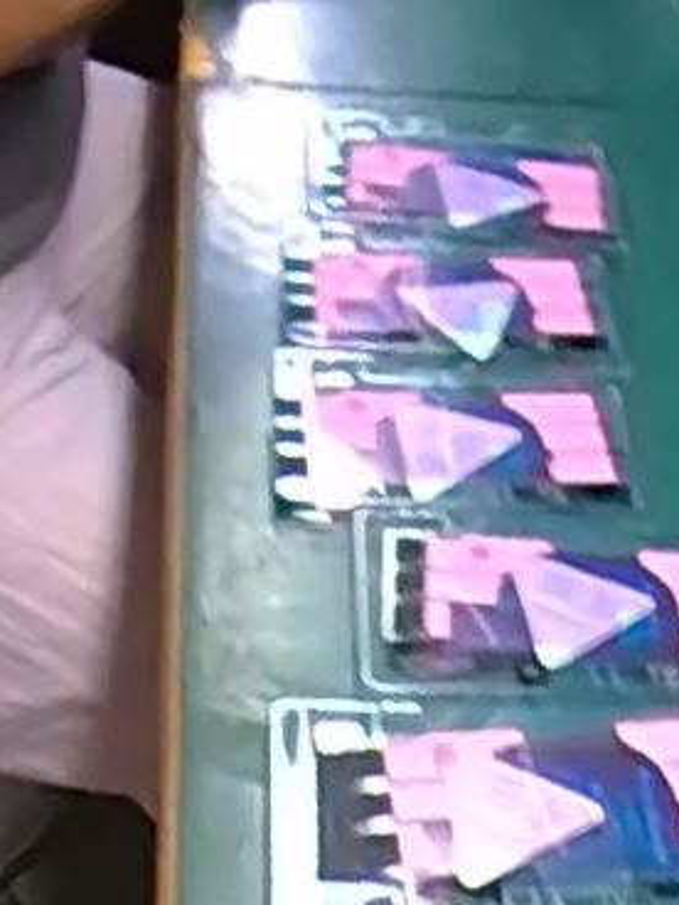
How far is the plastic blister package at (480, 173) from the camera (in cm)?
68.0
